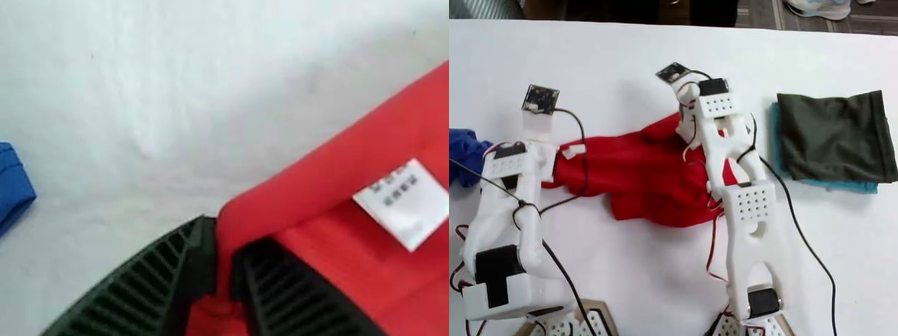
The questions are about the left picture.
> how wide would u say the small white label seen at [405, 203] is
Best guess: 1.9 cm.
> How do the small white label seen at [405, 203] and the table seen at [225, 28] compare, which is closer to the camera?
Closer: the small white label
